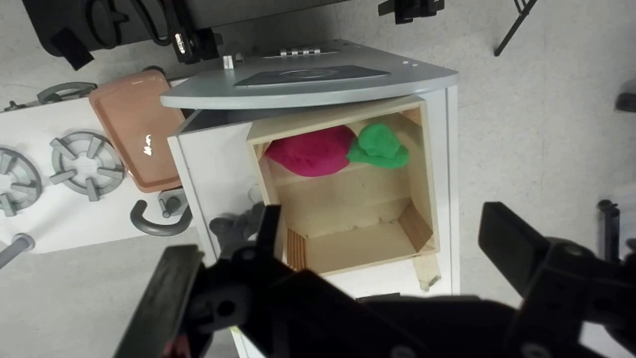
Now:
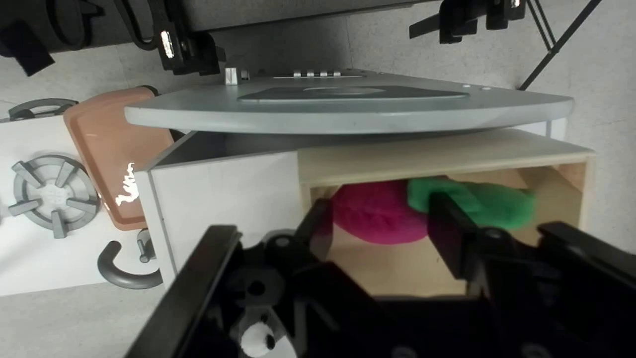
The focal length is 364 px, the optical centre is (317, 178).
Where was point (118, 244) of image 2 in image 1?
[144, 202]
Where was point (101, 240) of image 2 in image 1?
[130, 201]
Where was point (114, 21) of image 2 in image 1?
[136, 24]
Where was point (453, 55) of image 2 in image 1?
[434, 20]
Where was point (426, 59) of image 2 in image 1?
[409, 26]
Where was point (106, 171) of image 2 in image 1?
[127, 143]
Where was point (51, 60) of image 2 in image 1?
[92, 58]
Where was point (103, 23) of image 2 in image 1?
[128, 26]
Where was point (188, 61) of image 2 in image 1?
[195, 53]
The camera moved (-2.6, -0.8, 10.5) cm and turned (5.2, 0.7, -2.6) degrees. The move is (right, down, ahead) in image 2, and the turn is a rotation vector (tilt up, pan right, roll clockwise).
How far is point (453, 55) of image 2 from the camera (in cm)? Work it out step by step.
Same point in image 1: (434, 20)
Lens distortion: small
Corrected for the turn = (434, 20) rotated by (-5.2, -0.7, 2.6) degrees = (431, 63)
Parallax in x = 431 - 453 = -22 px
Pixels from centre = 431 - 317 = 114 px
Depth = (focal length × move right - pixels from centre × move ahead) / parallax = (364 × (-2.6) - 114 × 10.5) / (-22) = (-946.4 - 1197) / (-22) = -2143.4 / (-22) = 97.4 cm
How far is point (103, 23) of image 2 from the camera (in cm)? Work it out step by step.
Same point in image 1: (128, 26)
Lens distortion: small
Corrected for the turn = (128, 26) rotated by (-5.2, -0.7, 2.6) degrees = (135, 55)
Parallax in x = 135 - 103 = 32 px
Pixels from centre = 135 - 317 = -182 px
Depth = (focal length × move right - pixels from centre × move ahead) / parallax = (364 × (-2.6) - (-182) × 10.5) / 32 = (-946.4 - (-1911)) / 32 = 964.6 / 32 = 30.1 cm
